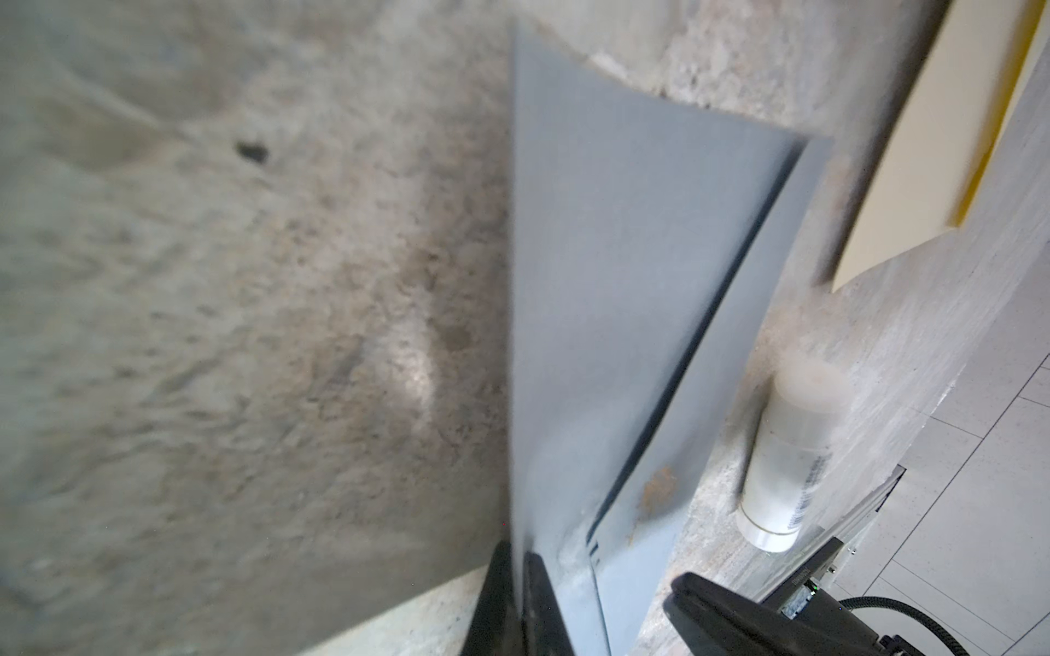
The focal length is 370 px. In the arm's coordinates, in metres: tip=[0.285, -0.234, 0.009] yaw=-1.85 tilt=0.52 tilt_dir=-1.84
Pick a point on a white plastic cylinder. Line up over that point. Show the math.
White plastic cylinder: pixel (789, 454)
Spot straight below the gripper: (496, 550)
Error right in the picture ≈ 0.123 m
Error up in the picture ≈ -0.012 m (measured in the arm's xy plane; from this camera angle, the point appears above the landing spot)
Picture right, in the arm's axes = (cos(yaw), sin(yaw)) = (cos(-1.85), sin(-1.85)) = (-0.276, -0.961)
Picture up, in the arm's axes = (-sin(yaw), cos(yaw)) = (0.961, -0.276)
Move = error right × picture right + error up × picture up = 0.123 × (-0.276, -0.961) + (-0.012) × (0.961, -0.276) = (-0.045, -0.115) m
New position = tip + move = (0.285, -0.234) + (-0.045, -0.115) = (0.240, -0.349) m
Distance to move = √((-0.045)² + (-0.115)²) = 0.123 m
Lined up to begin with (within 0.02 m)? 0.123 ≥ 0.02, so no
